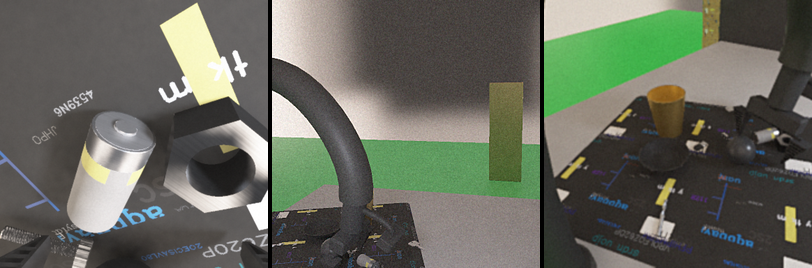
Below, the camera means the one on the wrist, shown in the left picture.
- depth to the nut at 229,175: 3.9 in
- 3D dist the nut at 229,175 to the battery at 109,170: 2.0 in
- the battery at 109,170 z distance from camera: 3.4 in
